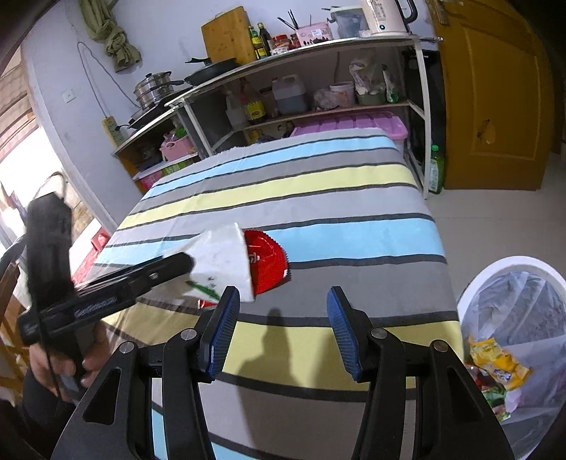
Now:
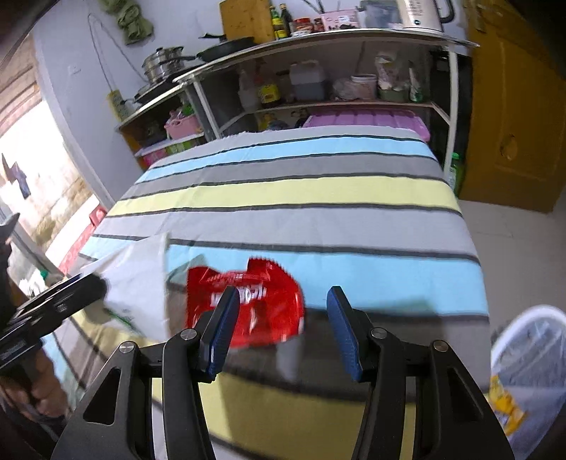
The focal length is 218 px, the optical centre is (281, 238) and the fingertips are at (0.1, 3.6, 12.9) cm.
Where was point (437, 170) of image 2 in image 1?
[396, 157]
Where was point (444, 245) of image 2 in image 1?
[397, 209]
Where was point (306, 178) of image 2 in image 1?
[287, 177]
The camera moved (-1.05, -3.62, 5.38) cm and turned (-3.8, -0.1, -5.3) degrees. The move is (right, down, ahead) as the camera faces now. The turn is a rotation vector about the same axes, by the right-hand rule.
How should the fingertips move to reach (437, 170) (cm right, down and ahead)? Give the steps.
In image 1: (396, 157)
Lens distortion: too large to triangulate
Depth ≈ 19.9 cm
Right of the camera ≈ 18.3 cm
Down from the camera ≈ -8.0 cm
Offset = (right, down, depth) - fingertips = (18.3, -8.0, 19.9) - (0.1, 3.6, 12.9) = (18.2, -11.6, 7.0) cm
Between the fingers? no
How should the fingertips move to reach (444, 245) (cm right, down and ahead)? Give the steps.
In image 1: (397, 209)
Lens distortion: too large to triangulate
Depth ≈ 13.7 cm
Right of the camera ≈ 12.9 cm
Down from the camera ≈ 0.6 cm
Offset = (right, down, depth) - fingertips = (12.9, 0.6, 13.7) - (0.1, 3.6, 12.9) = (12.8, -3.0, 0.8) cm
Between the fingers? no
